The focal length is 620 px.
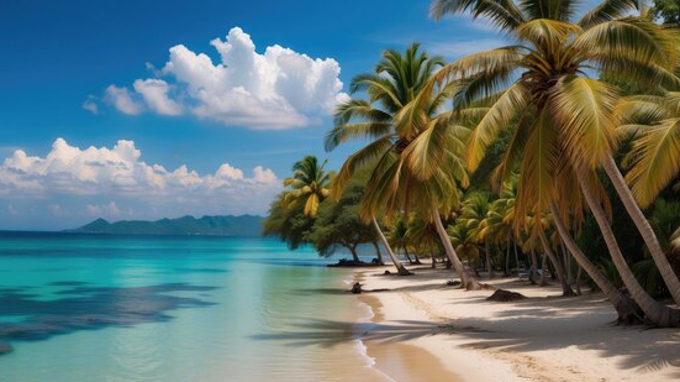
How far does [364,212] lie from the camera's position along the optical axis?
21.9 m

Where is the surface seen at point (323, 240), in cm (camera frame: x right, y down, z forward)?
(-136, 418, 5216)

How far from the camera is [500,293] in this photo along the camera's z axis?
20.3 meters

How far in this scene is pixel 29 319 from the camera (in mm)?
19033

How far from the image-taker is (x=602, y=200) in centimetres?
1462

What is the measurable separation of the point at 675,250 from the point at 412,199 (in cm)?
1043

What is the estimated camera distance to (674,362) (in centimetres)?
928

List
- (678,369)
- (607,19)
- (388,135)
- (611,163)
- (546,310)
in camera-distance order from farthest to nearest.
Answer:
(388,135)
(546,310)
(607,19)
(611,163)
(678,369)

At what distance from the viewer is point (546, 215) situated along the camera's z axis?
2151 cm

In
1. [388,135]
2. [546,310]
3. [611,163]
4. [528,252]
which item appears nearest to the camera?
[611,163]

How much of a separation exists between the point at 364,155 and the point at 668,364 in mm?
14919

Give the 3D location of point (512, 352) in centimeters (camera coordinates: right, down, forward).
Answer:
(319, 298, 1146)

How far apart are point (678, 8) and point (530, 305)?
12821 mm

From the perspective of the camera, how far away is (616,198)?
57.1 feet

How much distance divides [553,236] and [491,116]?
34.3ft

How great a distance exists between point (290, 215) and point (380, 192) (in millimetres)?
39701

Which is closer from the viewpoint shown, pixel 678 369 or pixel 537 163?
pixel 678 369

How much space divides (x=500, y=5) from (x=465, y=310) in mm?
8929

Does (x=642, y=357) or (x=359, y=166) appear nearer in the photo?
(x=642, y=357)

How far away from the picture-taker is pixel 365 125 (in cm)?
2477

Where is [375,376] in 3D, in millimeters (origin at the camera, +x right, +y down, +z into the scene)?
(600, 3109, 10364)

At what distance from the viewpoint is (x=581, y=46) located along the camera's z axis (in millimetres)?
11416

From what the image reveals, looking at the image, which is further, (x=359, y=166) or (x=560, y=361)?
(x=359, y=166)
